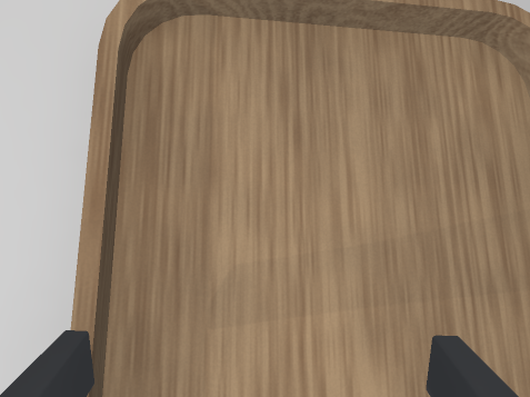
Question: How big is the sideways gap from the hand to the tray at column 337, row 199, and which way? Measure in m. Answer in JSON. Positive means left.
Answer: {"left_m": -0.03}

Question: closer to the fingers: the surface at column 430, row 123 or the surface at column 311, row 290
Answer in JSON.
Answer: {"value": "surface at column 311, row 290"}

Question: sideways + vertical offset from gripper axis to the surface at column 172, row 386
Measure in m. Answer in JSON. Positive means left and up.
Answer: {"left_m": 0.03, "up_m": -0.02}

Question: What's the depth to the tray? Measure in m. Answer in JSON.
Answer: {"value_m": 0.13}

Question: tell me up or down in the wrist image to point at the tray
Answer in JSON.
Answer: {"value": "up"}

